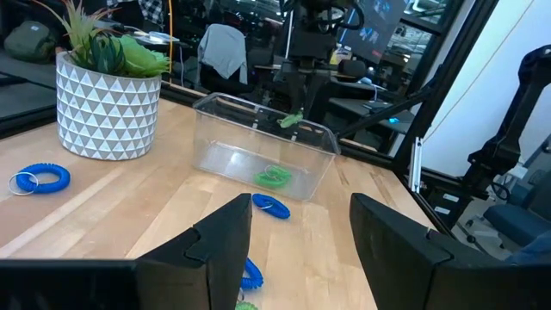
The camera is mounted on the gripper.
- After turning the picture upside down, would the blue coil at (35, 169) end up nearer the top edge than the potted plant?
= yes
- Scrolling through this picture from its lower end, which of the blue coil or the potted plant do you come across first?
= the blue coil
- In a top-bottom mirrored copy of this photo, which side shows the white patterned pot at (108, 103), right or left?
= left
